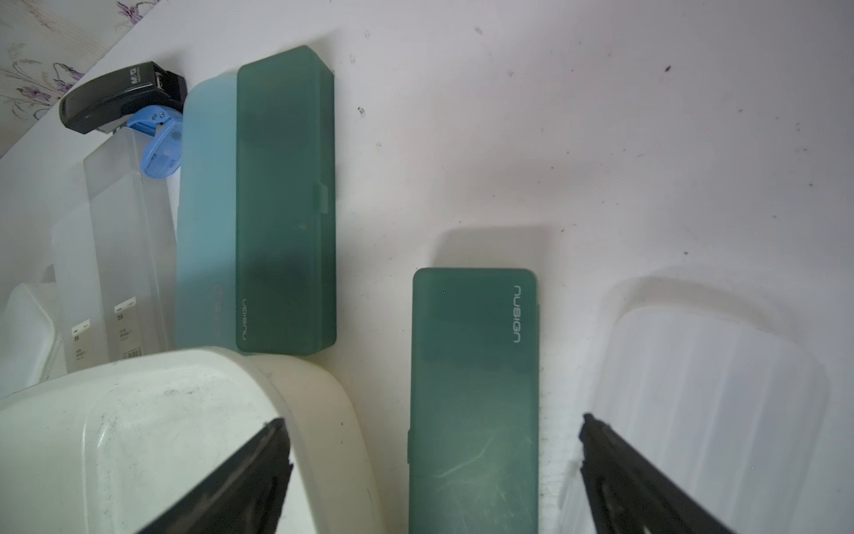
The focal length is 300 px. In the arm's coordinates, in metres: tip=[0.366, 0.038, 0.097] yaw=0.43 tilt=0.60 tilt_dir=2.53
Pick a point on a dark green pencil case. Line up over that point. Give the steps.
Dark green pencil case: at (473, 393)
Spot straight below the gripper: (470, 373)
Offset right in the image ~ 0.002 m
Offset up in the image ~ -0.010 m
Image right, in the arm's axes = (cos(yaw), sin(yaw)) = (cos(0.43), sin(0.43)) = (0.909, 0.417)
Image up, in the arm's axes = (-sin(yaw), cos(yaw)) = (-0.417, 0.909)
Move = offset right * image right + offset up * image up = 0.002 * (0.909, 0.417) + (-0.010) * (-0.417, 0.909) = (0.006, -0.008) m
Target = tip + move = (0.366, 0.038) + (0.006, -0.008) = (0.372, 0.030) m
Distance to move = sqrt(0.006**2 + (-0.008)**2) = 0.010 m
Lined up already (within 0.02 m)? 0.010 < 0.02, so yes
